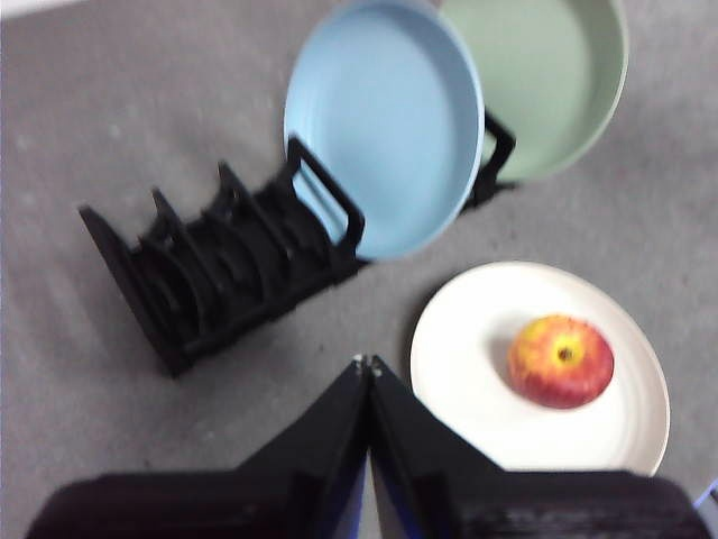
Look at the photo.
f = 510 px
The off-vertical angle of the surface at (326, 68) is 25°.
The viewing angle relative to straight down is 31°.
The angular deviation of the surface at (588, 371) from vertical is 71°.
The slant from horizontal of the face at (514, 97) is 52°.
